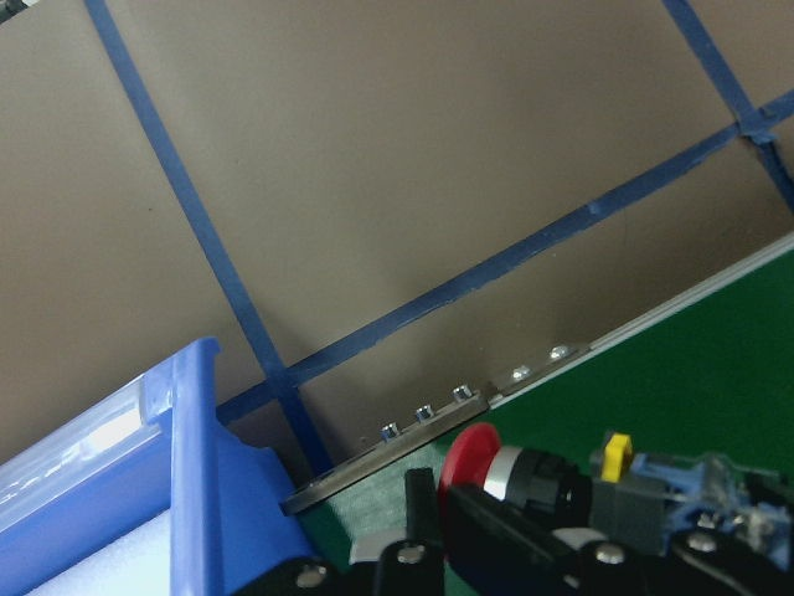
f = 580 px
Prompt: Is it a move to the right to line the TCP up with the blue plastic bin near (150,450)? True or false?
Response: False.

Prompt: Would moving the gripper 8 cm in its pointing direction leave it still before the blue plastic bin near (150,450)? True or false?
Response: False.

